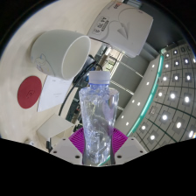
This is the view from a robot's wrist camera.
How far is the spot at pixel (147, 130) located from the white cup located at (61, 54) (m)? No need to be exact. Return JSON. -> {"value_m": 3.1}
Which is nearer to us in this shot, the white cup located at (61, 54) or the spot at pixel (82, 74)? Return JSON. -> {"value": "white cup located at (61, 54)"}
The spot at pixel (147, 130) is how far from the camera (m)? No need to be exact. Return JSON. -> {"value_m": 2.2}
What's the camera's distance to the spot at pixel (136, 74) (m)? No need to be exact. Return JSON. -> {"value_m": 4.6}
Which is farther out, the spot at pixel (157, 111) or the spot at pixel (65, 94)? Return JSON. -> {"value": "spot at pixel (157, 111)"}
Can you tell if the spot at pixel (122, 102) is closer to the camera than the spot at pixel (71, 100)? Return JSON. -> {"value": false}
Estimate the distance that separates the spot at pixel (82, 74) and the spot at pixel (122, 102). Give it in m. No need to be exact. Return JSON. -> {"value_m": 5.1}
